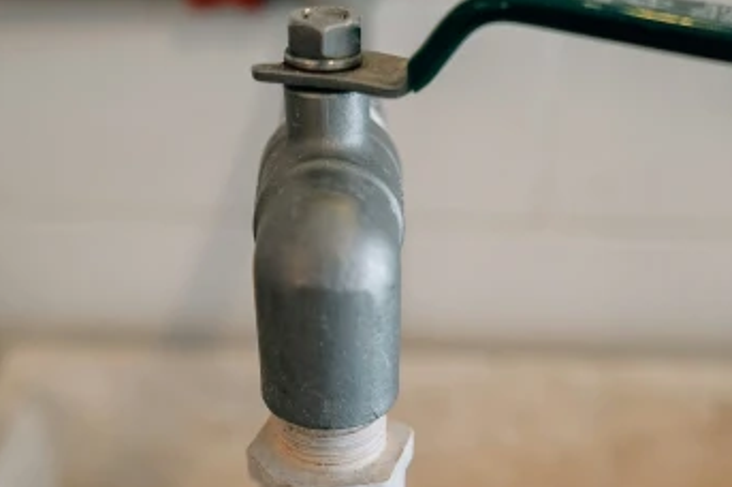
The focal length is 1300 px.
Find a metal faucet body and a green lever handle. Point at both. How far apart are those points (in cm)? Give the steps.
Metal faucet body: at (327, 263), depth ≈ 23.5 cm
Green lever handle: at (619, 22), depth ≈ 24.3 cm
Gap in the image plane ≈ 7.1 cm
Depth gap = 24.3 - 23.5 = 0.8 cm
Total distance = sqrt(gap in the image plane^2 + depth gap^2) = sqrt(7.1^2 + 0.8^2) = 7.1 cm
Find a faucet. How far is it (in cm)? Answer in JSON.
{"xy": [359, 255], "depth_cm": 23.7}
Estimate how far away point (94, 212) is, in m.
0.46
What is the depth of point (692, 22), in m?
0.24
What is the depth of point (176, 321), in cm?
49.5
